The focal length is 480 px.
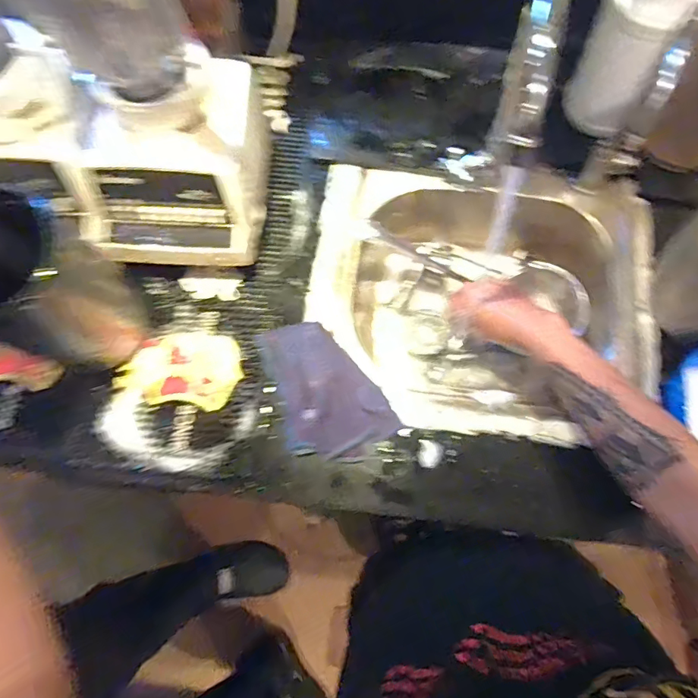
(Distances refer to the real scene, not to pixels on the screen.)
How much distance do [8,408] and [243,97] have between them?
1.379ft

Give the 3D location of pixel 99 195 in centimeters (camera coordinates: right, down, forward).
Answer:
(-25.2, -16.0, 53.4)

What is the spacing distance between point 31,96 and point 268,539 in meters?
1.156

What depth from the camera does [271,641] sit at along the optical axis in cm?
126.7

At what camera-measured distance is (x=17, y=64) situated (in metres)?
0.503

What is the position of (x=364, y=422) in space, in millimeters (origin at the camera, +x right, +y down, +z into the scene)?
(22, 80, 528)

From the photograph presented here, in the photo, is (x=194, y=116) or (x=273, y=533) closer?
(x=194, y=116)

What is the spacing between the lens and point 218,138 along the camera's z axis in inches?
19.88

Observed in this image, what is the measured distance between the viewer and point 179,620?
1241 mm

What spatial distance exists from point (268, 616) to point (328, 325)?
1.071 metres

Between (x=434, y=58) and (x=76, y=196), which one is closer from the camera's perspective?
(x=76, y=196)

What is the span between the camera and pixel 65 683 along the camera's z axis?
29.6 centimetres

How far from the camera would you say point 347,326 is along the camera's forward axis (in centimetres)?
57.2

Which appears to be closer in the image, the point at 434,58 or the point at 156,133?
the point at 156,133

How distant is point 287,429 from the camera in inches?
20.85

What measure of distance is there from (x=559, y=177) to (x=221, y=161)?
415mm

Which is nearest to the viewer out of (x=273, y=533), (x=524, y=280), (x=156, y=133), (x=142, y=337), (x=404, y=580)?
(x=404, y=580)

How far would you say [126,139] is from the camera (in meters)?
0.522

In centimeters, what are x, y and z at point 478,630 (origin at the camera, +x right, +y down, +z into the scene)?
(9.3, 19.7, 33.3)

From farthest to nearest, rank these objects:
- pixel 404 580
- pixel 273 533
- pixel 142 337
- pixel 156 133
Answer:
pixel 273 533 → pixel 142 337 → pixel 156 133 → pixel 404 580

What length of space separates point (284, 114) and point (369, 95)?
0.119 m

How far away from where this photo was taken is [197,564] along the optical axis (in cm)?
127.9

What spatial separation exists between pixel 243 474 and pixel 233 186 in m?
0.300
